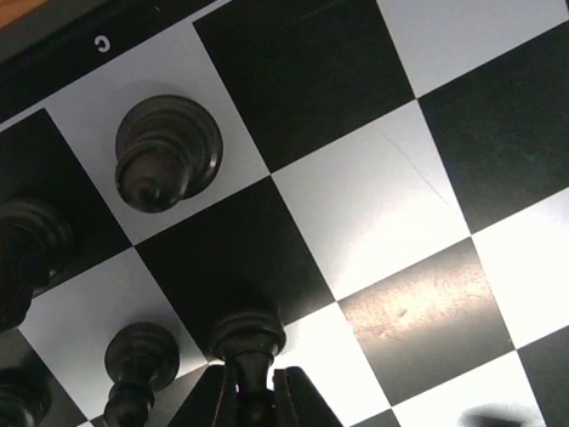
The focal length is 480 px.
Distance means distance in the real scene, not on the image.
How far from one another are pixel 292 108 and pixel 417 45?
26 millimetres

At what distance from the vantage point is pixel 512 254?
105 millimetres

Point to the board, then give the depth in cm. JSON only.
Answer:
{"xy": [448, 3], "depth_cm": 8.9}

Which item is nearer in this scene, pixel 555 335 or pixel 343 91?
pixel 343 91

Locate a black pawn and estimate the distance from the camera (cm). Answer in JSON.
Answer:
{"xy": [248, 341], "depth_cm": 9.5}

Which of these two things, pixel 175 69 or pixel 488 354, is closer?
pixel 175 69

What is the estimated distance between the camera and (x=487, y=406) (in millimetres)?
116

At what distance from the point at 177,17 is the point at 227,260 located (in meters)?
0.047

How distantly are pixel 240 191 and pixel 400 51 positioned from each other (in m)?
0.040

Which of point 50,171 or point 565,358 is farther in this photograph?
point 565,358

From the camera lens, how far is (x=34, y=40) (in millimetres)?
82

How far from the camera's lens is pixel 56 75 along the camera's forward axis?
8.4 cm

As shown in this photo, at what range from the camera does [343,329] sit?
0.105 metres

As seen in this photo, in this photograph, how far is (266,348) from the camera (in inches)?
3.75

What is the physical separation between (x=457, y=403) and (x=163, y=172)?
0.306 ft

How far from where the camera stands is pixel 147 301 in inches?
3.88

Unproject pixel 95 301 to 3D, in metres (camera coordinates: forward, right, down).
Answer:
(0.097, -0.040, 0.019)

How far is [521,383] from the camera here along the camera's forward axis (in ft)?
0.377

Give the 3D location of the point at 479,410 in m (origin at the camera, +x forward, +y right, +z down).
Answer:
(0.116, 0.047, 0.047)
